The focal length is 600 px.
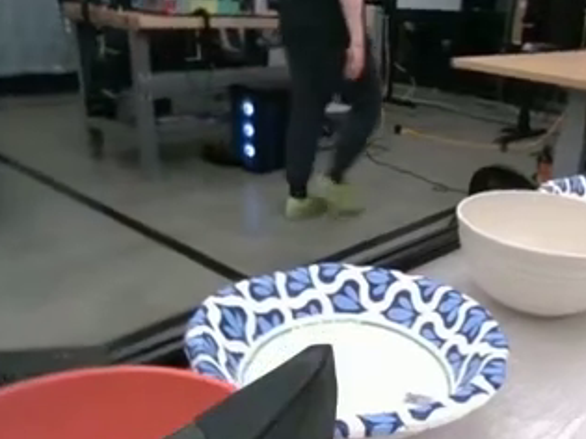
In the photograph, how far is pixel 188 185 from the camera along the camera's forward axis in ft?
9.67

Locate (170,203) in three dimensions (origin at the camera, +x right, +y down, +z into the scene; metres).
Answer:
(-0.491, -0.059, 2.673)

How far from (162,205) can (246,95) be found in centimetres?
70.1

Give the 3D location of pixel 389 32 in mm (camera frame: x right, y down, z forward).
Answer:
(607, -1148, 3763)

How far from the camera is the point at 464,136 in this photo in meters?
3.67

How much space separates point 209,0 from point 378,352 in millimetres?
2703

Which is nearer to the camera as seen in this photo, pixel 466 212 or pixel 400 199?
pixel 466 212

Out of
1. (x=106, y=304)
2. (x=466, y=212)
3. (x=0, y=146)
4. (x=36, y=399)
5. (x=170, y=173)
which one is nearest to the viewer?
(x=36, y=399)

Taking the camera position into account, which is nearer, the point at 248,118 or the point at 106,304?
the point at 106,304

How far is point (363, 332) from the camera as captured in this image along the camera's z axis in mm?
415

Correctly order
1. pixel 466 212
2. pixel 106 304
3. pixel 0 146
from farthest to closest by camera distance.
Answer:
pixel 0 146 → pixel 106 304 → pixel 466 212

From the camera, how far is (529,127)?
3325mm

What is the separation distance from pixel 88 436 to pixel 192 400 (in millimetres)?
46

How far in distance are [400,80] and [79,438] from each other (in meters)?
3.86

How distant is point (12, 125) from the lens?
4141mm

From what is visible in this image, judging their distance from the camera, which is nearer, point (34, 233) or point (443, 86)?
point (34, 233)

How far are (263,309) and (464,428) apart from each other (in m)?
0.15

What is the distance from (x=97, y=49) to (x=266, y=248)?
154.0cm

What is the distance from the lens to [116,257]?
2191 millimetres

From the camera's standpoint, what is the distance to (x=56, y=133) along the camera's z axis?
3.94 m

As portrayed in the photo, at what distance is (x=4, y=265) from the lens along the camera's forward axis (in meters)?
2.16

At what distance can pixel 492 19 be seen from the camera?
3.66 meters

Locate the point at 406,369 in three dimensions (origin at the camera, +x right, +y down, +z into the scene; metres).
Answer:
(0.073, 0.097, 0.378)
